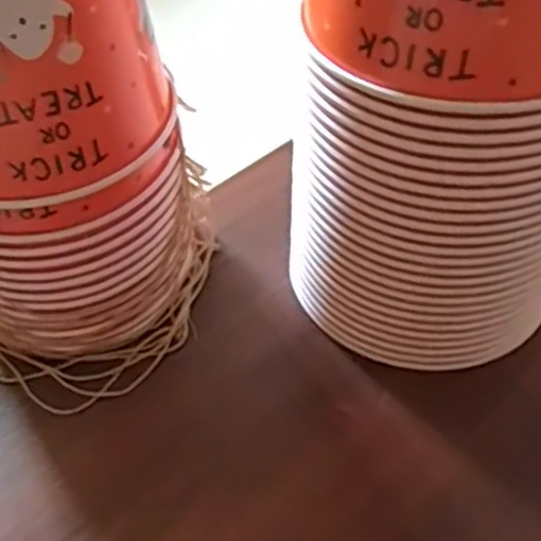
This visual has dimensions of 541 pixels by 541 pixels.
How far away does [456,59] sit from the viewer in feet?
1.03

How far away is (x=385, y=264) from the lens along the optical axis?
1.396 feet

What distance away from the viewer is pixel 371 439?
1.423 feet

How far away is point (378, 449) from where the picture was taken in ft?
1.41

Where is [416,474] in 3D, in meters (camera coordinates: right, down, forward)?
(0.076, 0.109, 0.423)

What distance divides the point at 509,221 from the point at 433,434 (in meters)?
0.12

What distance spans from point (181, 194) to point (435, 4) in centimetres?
20.6

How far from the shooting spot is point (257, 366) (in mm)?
467

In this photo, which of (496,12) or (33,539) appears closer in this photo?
(496,12)

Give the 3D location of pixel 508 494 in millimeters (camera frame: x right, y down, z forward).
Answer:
(122, 116, 419)

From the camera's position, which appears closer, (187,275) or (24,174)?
(24,174)

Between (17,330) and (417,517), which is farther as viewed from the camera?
(17,330)

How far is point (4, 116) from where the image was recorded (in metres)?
0.34

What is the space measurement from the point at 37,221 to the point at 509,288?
0.27m

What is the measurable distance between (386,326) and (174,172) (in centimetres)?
15.4

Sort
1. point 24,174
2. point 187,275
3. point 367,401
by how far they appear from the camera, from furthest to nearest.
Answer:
point 187,275, point 367,401, point 24,174

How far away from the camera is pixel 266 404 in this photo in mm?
449

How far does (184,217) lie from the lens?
46.7 centimetres

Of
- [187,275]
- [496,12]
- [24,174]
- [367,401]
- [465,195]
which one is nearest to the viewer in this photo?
[496,12]

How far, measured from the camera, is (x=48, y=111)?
0.35 meters

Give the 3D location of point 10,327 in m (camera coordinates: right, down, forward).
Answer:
(-0.167, 0.036, 0.462)

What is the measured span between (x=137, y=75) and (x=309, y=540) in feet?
0.84

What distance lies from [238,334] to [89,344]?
95mm
